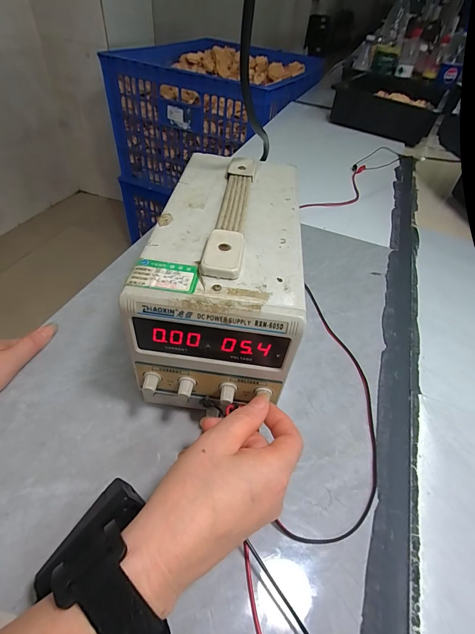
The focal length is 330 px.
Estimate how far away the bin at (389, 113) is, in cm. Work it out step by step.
Edges: (336, 89), (437, 118)
Physical size: about 33.4 cm
Size in pixels = sqrt((437 - 336)^2 + (118 - 89)^2) = 105 px
Depth = focal length * physical size / size in pixels = 330 * 33.4 / 105 = 105.0 cm
